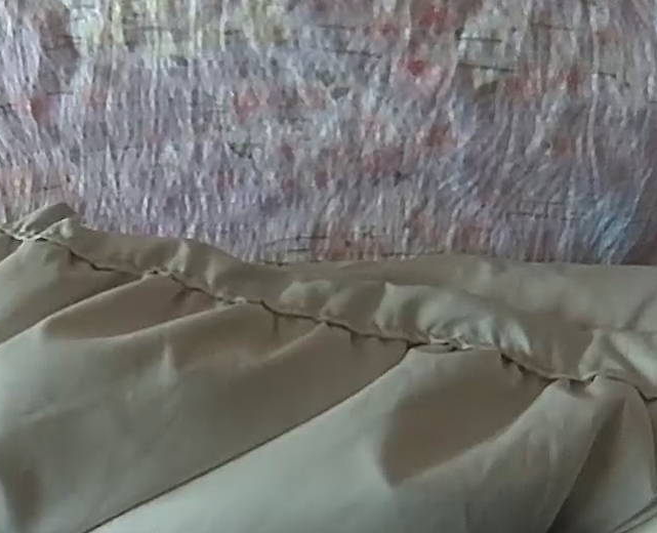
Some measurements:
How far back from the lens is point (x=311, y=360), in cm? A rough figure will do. 10 centimetres from the camera.
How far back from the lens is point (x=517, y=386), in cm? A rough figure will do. 11 centimetres from the camera.
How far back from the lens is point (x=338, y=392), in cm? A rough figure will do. 10 centimetres from the camera.
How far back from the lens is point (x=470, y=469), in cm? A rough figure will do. 9 centimetres from the camera.
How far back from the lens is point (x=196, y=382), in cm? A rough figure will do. 9 centimetres from the camera.
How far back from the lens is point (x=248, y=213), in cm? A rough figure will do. 33 centimetres from the camera.
